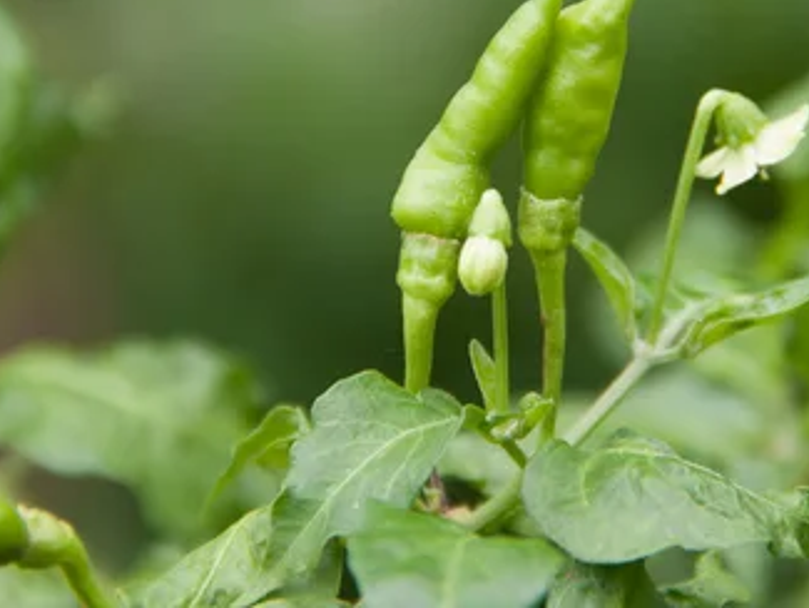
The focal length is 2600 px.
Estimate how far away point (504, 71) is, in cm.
29.4
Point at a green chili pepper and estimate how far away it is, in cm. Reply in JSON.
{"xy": [571, 145], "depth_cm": 30.0}
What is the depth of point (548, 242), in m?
0.30
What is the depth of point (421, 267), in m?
0.30
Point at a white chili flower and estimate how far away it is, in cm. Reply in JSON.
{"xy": [750, 143], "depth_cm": 30.4}
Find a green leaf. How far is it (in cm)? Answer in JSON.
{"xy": [665, 504], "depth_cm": 28.5}
